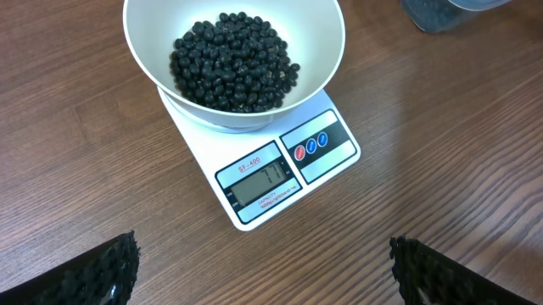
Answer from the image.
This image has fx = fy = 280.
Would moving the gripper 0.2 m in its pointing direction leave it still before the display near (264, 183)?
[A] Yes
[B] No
[B] No

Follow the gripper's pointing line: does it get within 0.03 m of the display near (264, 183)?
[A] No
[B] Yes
[A] No

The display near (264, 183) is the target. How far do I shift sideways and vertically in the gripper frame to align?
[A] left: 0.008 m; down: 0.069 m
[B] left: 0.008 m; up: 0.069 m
[A] left: 0.008 m; down: 0.069 m

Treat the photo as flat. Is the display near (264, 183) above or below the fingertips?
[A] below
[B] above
[B] above

